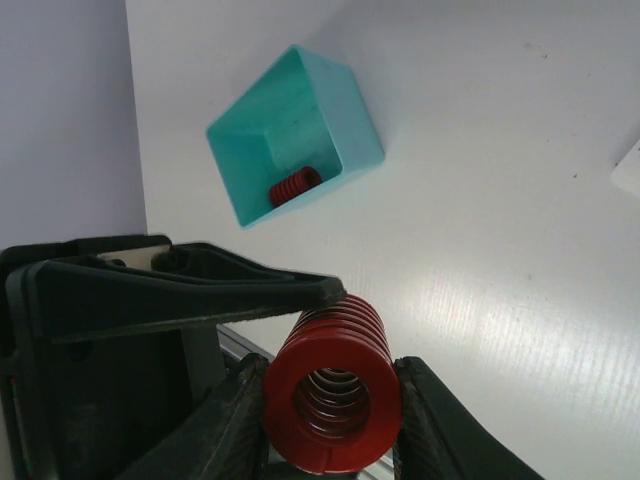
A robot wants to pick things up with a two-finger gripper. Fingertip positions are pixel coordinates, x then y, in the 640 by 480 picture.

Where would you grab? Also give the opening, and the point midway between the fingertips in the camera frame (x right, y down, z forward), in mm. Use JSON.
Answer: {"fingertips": [[291, 154], [313, 212]], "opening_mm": 57, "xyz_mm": [-18, -53, 355]}

